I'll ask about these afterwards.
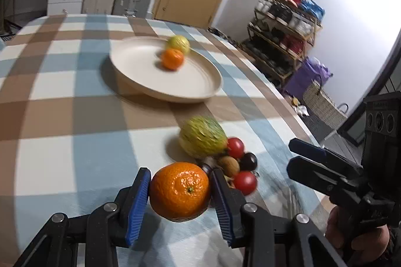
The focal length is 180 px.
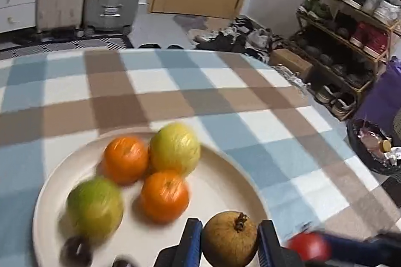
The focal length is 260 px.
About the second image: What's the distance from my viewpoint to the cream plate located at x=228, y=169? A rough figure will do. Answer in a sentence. I'd say 261mm.
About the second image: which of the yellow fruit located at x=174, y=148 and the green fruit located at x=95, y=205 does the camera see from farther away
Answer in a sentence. The yellow fruit is further away.
